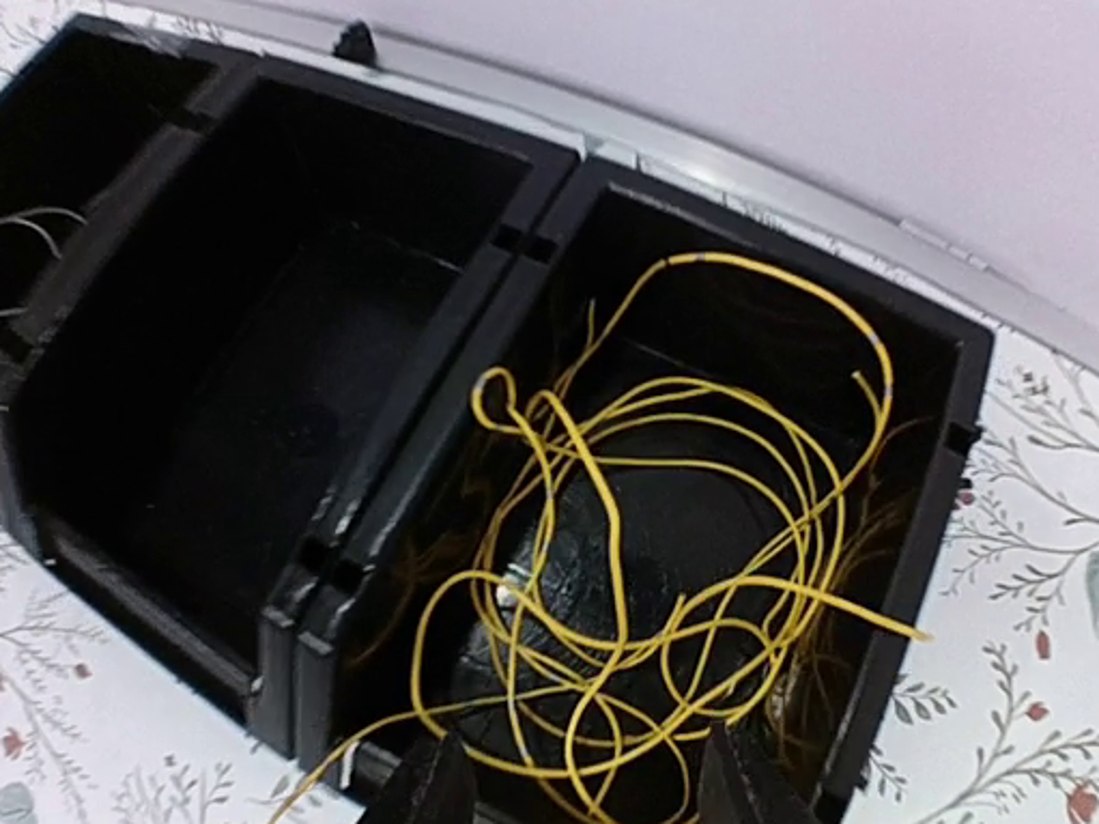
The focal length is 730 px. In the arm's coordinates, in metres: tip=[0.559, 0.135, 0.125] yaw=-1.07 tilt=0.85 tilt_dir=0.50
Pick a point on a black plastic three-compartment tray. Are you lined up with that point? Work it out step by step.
Black plastic three-compartment tray: pixel (207, 384)
Where the gripper would land, going straight down: (579, 729)
Error right in the image ≈ -0.134 m
Error up in the image ≈ 0.114 m
Image right, in the arm's axes = (cos(yaw), sin(yaw)) = (cos(-1.07), sin(-1.07)) = (0.480, -0.877)
Image up, in the arm's axes = (-sin(yaw), cos(yaw)) = (0.877, 0.480)
Move = error right · image right + error up · image up = -0.134 · (0.480, -0.877) + 0.114 · (0.877, 0.480) = (0.036, 0.172) m
Target = tip + move = (0.559, 0.135) + (0.036, 0.172) = (0.595, 0.307) m
Distance to move = √(0.036² + 0.172²) = 0.176 m
Lined up (within 0.02 m)? 0.176 ≥ 0.02, so no
